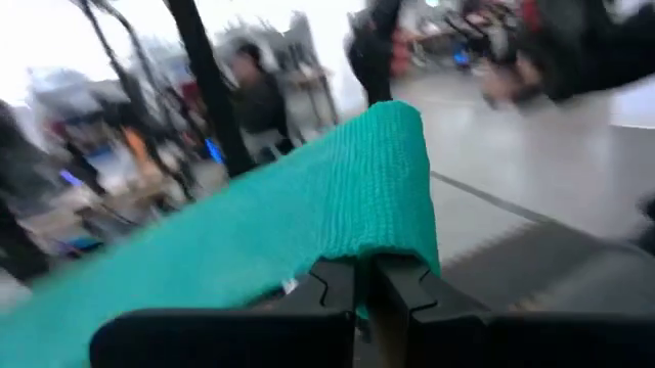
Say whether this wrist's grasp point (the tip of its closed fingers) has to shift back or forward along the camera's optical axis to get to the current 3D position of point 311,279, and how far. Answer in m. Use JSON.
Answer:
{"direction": "back", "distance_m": 0.040}

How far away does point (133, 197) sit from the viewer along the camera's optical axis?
6.230ft

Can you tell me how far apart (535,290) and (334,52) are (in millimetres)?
3571

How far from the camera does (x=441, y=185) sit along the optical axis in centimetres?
264.5

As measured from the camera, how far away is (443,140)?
360.5cm

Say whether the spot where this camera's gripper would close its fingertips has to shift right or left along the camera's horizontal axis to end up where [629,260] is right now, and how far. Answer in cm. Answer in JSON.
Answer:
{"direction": "right", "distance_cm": 46.5}

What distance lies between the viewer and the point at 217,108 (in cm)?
48.9

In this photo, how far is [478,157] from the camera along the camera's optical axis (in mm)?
2958

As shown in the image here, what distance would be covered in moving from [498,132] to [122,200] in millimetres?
3351

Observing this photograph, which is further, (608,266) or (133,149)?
(133,149)

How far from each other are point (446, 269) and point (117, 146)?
6.540 feet

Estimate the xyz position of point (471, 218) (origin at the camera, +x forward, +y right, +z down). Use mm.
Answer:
(2118, 908, 203)

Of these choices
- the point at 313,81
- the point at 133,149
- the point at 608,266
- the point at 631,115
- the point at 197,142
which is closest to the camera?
the point at 608,266

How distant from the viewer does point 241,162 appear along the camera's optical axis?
1.723 feet

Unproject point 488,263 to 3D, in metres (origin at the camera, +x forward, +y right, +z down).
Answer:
(1.671, 0.807, 0.389)

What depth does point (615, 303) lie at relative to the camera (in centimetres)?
48.7

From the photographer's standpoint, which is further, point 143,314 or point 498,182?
point 498,182

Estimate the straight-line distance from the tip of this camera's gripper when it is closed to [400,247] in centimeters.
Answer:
2.7

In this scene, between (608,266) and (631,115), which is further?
(631,115)

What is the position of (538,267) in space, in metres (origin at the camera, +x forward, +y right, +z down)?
(1.550, 0.988, 0.381)

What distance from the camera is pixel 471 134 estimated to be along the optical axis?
357.7cm

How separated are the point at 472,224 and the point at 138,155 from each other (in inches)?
80.75

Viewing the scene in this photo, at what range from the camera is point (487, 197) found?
229.3 cm

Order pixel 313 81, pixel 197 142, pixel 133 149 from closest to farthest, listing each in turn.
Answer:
1. pixel 133 149
2. pixel 197 142
3. pixel 313 81

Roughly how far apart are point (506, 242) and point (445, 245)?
31.7cm

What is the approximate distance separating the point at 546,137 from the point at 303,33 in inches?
112.47

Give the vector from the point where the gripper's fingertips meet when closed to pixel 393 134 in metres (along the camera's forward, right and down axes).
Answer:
(0.010, 0.013, -0.038)
